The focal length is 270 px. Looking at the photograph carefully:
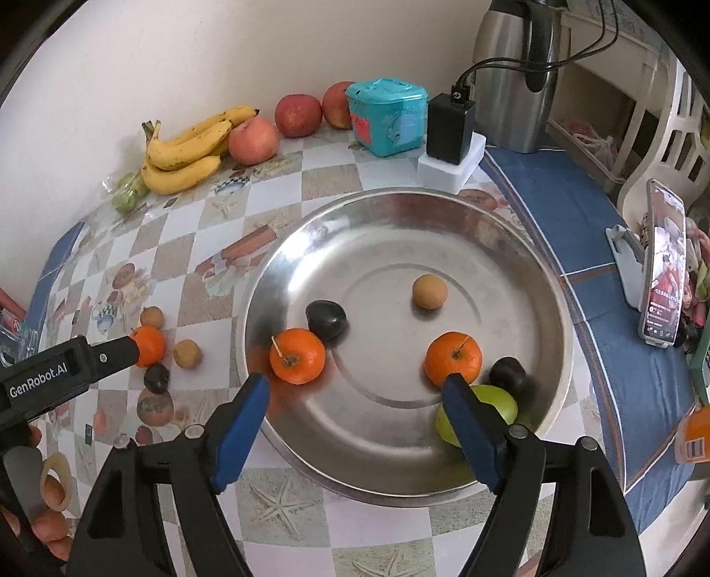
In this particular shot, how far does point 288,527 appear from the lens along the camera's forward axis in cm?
13.7

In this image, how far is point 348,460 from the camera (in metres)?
0.146

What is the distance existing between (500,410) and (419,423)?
0.182ft

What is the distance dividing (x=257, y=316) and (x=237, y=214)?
0.158 metres

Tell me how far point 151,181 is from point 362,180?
13.43 inches

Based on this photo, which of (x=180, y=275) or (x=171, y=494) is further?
(x=180, y=275)

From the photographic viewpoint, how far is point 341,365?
0.190m

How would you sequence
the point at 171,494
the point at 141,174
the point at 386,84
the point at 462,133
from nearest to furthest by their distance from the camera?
the point at 171,494 < the point at 462,133 < the point at 386,84 < the point at 141,174

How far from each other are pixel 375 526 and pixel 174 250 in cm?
33.9

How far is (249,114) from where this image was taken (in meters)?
0.316

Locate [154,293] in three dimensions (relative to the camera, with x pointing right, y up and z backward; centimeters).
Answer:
(-22.3, 1.4, -24.6)

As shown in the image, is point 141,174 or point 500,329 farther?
point 141,174

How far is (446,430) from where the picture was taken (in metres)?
0.137

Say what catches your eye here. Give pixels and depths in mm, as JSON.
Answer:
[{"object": "steel tray", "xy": [523, 247], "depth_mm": 181}]

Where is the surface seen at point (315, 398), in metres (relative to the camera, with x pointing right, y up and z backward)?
(-0.026, -0.064, -0.179)

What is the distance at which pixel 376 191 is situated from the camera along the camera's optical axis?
22.1 cm

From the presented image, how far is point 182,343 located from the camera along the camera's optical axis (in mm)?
190

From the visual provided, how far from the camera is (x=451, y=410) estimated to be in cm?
9.4
